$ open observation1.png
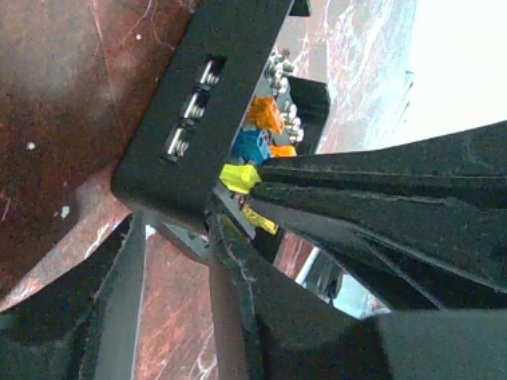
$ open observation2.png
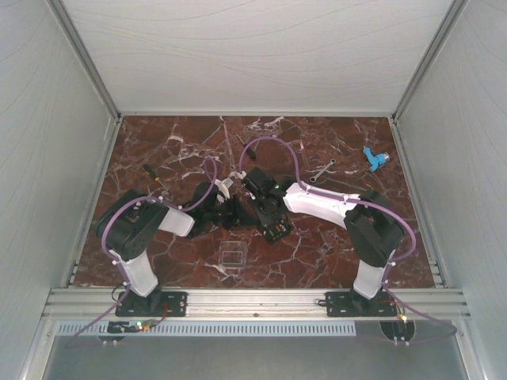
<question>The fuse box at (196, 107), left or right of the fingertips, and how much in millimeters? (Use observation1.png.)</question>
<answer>right 12</answer>
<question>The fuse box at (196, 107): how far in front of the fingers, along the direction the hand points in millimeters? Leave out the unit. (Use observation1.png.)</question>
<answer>31</answer>
